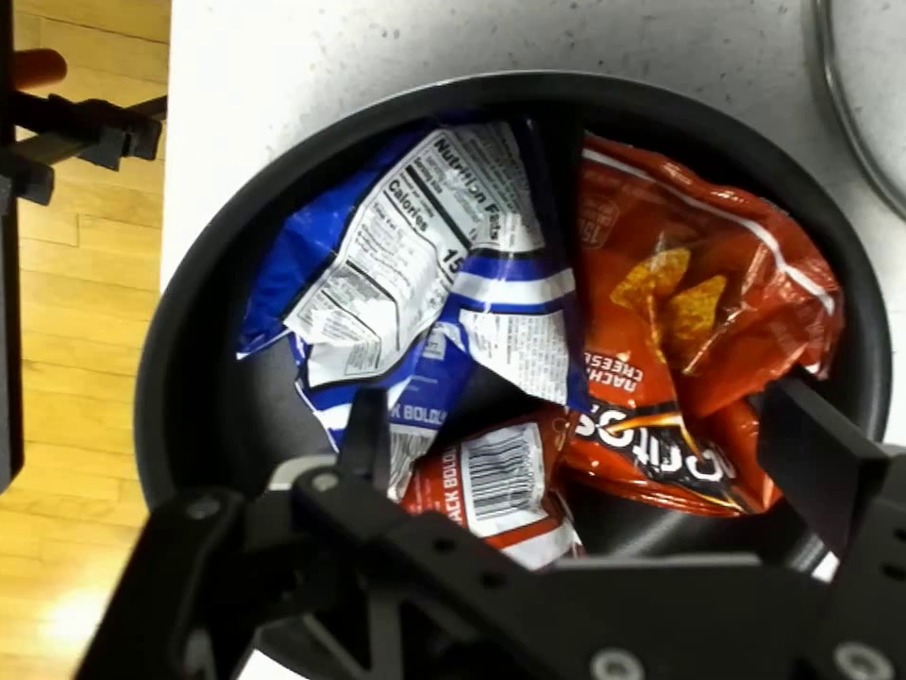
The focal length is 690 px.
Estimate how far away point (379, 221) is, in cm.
23.5
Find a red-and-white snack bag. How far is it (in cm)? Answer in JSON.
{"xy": [478, 480], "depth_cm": 27.7}
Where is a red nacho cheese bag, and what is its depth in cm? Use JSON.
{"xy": [709, 289], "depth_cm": 24.4}
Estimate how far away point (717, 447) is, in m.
0.270
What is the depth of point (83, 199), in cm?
116.9
